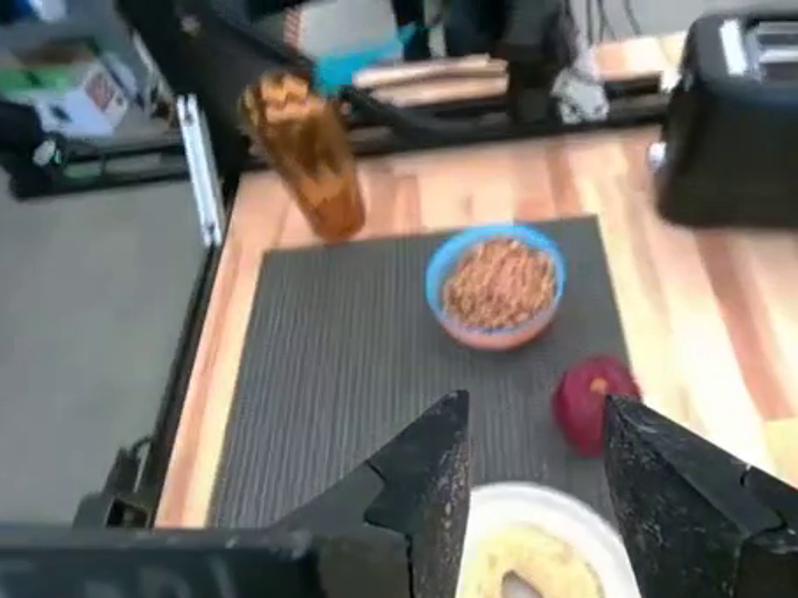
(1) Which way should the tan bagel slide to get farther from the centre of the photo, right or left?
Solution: right
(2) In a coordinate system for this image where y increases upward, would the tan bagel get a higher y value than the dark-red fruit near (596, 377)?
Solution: no
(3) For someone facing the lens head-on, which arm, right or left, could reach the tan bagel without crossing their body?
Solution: left
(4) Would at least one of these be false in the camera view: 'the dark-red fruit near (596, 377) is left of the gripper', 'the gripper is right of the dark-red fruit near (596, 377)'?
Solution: yes
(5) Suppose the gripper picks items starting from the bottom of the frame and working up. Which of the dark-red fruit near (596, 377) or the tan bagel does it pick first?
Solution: the tan bagel
